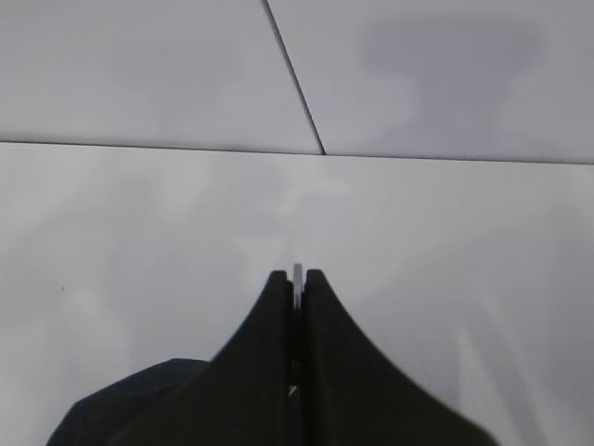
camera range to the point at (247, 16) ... 25.9 cm
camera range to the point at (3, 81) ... 39.0 cm
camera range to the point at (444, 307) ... 28.9 cm
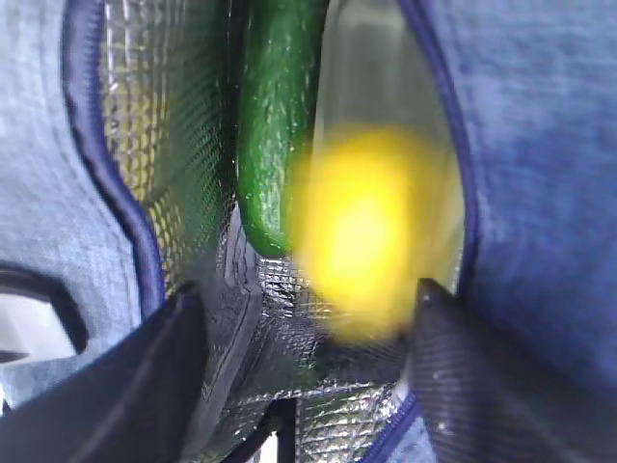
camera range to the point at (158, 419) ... 7.7 cm
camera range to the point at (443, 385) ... 9.0 cm
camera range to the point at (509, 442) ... 6.4 cm
